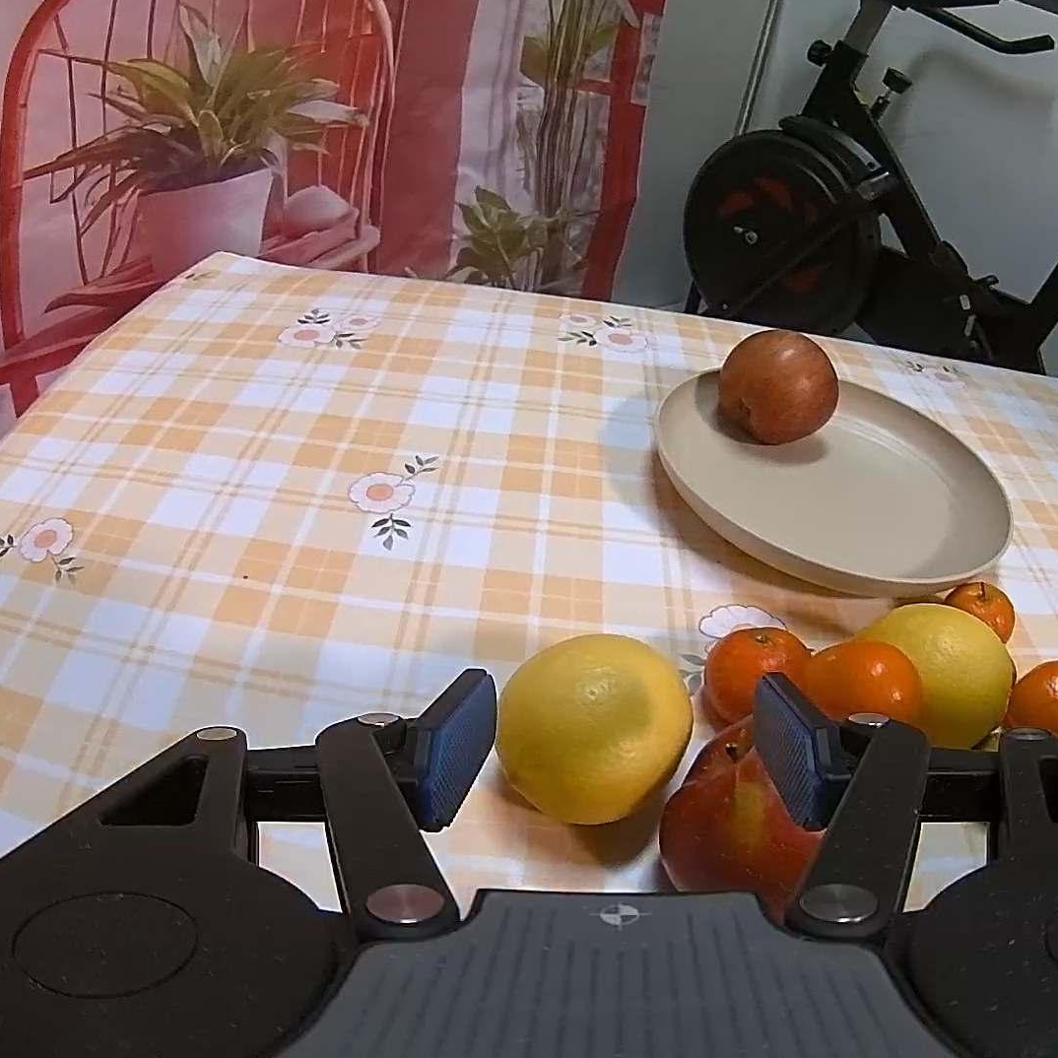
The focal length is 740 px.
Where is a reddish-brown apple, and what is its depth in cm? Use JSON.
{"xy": [777, 386], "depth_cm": 38.0}
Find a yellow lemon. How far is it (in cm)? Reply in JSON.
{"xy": [595, 728], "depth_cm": 19.5}
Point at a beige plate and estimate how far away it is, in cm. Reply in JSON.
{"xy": [834, 487], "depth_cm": 38.8}
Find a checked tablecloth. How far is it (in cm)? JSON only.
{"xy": [243, 477], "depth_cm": 32.3}
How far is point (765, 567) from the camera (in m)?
0.333
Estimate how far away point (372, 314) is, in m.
0.480
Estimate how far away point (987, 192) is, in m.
1.315
